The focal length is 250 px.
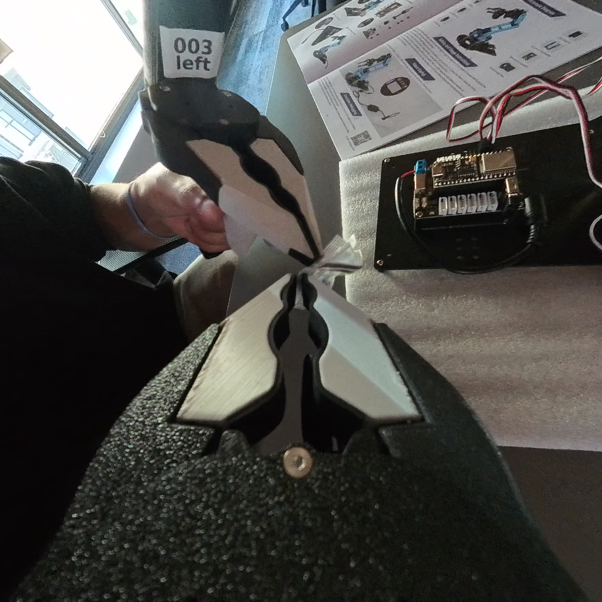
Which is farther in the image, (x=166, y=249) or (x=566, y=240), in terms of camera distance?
(x=166, y=249)

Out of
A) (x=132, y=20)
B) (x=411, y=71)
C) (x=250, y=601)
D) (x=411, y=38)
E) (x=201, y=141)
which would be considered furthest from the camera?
(x=132, y=20)

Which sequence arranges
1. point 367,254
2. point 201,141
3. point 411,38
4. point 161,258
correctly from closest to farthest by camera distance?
point 201,141 < point 367,254 < point 411,38 < point 161,258

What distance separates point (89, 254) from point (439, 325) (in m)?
0.420

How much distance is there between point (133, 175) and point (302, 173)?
187.6cm

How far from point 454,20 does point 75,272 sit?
0.568 metres

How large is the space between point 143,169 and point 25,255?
1750 mm

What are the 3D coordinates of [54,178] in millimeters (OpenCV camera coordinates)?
(-292, -144, 299)

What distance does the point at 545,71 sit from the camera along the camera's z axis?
25.0cm

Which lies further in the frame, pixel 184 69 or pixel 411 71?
pixel 411 71

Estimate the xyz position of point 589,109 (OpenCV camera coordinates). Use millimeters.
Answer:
(242, -160, 212)

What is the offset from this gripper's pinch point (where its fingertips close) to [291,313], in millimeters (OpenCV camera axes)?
(-8, 26, 81)

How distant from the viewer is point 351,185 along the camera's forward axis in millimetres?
269

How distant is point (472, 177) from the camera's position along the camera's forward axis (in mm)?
180

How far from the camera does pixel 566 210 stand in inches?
6.99

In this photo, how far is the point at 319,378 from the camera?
2.91 inches

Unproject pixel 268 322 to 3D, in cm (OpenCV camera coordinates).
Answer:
(-1.2, 0.8, 9.6)

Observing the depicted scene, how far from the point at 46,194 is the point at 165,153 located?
26.4cm

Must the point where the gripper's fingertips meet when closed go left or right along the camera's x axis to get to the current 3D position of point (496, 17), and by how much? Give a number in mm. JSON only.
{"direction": "right", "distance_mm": 237}

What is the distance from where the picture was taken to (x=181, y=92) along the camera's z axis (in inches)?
6.56

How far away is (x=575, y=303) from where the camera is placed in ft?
0.522

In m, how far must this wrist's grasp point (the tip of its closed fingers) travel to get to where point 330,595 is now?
0.129

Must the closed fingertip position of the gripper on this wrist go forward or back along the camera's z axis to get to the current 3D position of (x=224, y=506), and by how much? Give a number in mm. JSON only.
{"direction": "back", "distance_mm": 107}

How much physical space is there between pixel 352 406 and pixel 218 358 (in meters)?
0.043

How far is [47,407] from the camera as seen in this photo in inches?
8.87

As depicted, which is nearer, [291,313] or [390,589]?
[390,589]

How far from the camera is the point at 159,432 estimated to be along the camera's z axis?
61 mm
